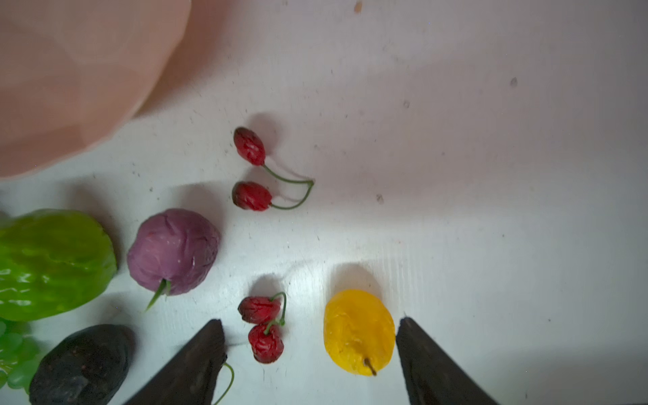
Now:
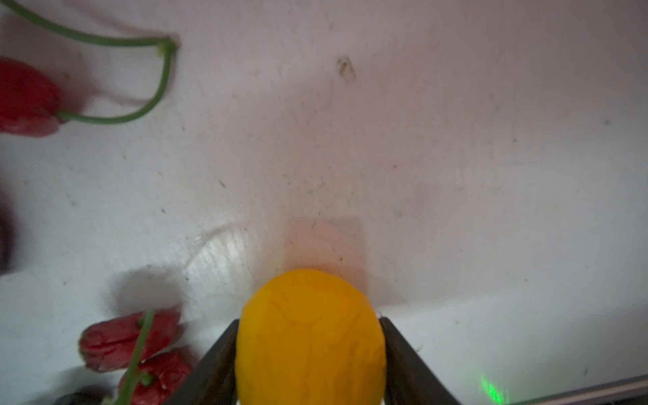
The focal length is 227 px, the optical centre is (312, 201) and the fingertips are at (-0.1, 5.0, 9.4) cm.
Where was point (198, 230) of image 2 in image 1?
[301, 258]
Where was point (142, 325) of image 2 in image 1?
[272, 300]
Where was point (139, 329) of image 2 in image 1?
[271, 301]
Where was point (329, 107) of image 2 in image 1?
[371, 212]
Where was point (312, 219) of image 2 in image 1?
[357, 262]
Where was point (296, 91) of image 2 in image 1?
[357, 204]
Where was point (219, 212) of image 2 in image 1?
[314, 251]
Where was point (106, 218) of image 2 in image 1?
[262, 246]
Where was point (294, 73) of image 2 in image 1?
[358, 197]
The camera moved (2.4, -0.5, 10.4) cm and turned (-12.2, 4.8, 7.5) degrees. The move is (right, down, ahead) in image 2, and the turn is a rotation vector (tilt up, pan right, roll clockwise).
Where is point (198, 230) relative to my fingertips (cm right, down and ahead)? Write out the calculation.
Same point in image 1: (301, 258)
Lens distortion: small
Without the rotation = (301, 258) rotated by (12.2, -4.8, -7.5) degrees = (287, 211)
Disparity in x = 287 - 198 = 89 px
Pixels from centre = 287 - 312 = -25 px
Depth = (focal length * move right - pixels from centre * move ahead) / disparity = (227 * 2.4 - (-25) * 10.4) / 89 = (544.8 - (-260)) / 89 = 804.8 / 89 = 9.0 cm
Right of the camera = (x - centre x) * depth / focal length = (198 - 312) * 9.0 / 227 = -4.5 cm
Down from the camera = (y - centre y) * depth / focal length = (230 - 201) * 9.0 / 227 = 1.1 cm
From the fingertips = (right, down, depth) - fingertips = (-4.5, 1.1, 9.0) - (-0.1, 5.0, 9.4) = (-4.4, -3.9, -0.4) cm
Would the fingertips close on that exact spot? no
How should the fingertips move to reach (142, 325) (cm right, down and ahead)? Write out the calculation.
Same point in image 1: (272, 300)
Lens distortion: small
Without the rotation = (272, 300) rotated by (12.2, -4.8, -7.5) degrees = (265, 253)
Disparity in x = 265 - 142 = 123 px
Pixels from centre = 265 - 312 = -47 px
Depth = (focal length * move right - pixels from centre * move ahead) / disparity = (227 * 2.4 - (-47) * 10.4) / 123 = (544.8 - (-488.8)) / 123 = 1033.6 / 123 = 8.4 cm
Right of the camera: about -6.3 cm
Down from the camera: about 4.3 cm
From the fingertips = (right, down, depth) - fingertips = (-6.3, 4.3, 8.4) - (-0.1, 5.0, 9.4) = (-6.2, -0.7, -1.0) cm
Would the fingertips close on that exact spot? no
